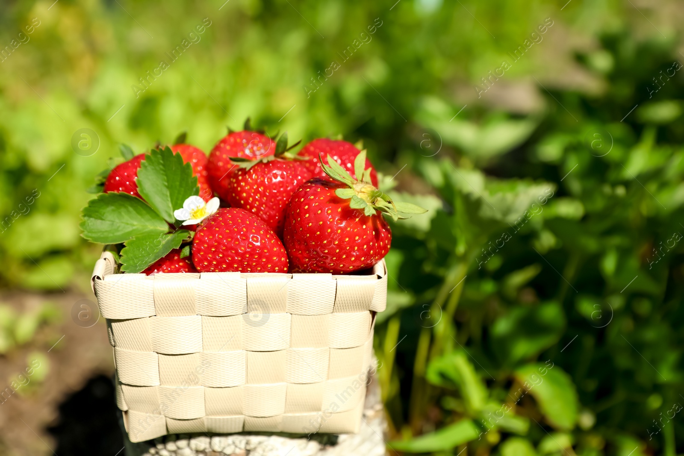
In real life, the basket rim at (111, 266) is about 10.9 cm long.
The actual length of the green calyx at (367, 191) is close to 4.0 cm.
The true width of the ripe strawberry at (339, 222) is 3.9 cm.
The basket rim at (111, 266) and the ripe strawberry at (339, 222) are 8.8 cm apart.
